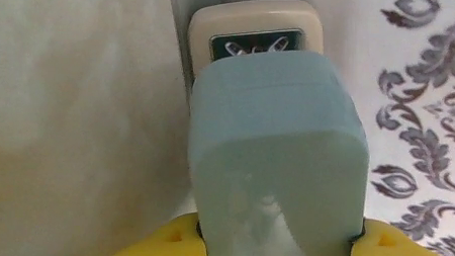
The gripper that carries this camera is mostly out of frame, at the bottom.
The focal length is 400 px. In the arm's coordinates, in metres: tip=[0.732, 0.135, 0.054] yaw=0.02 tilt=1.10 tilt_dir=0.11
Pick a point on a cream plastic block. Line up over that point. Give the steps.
Cream plastic block: pixel (236, 19)
Spot straight below the gripper: (185, 210)
Offset right in the image ≈ 0.026 m
Offset up in the image ≈ 0.046 m
Image right, in the arm's axes = (cos(yaw), sin(yaw)) = (cos(0.02), sin(0.02)) = (1.000, 0.020)
Image up, in the arm's axes = (-sin(yaw), cos(yaw)) = (-0.020, 1.000)
Move = offset right * image right + offset up * image up = 0.026 * (1.000, 0.020) + 0.046 * (-0.020, 1.000) = (0.025, 0.047) m
Goal = tip + move = (0.732, 0.135) + (0.025, 0.047) = (0.757, 0.182) m
Length of the move = sqrt(0.025^2 + 0.047^2) = 0.053 m
Lined up before moving (within 0.02 m)? 0.053 >= 0.02, so no
